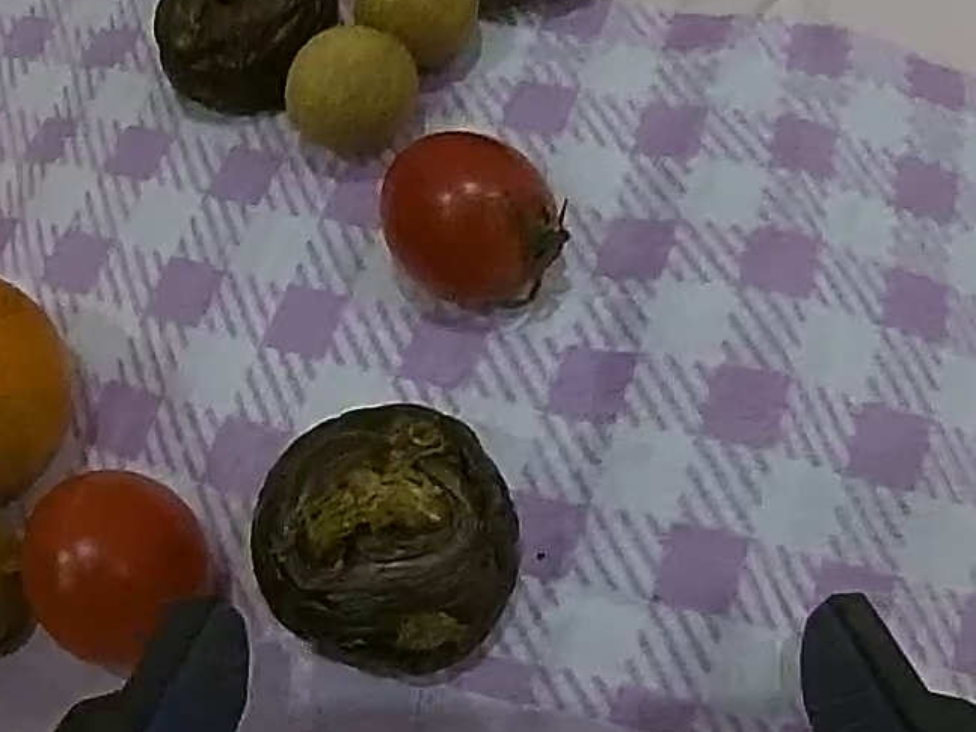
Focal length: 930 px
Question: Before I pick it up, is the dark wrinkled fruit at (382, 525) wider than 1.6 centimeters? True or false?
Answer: true

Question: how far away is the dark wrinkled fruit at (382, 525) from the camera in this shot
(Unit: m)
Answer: In camera coordinates, the dark wrinkled fruit at (382, 525) has a depth of 0.122 meters.

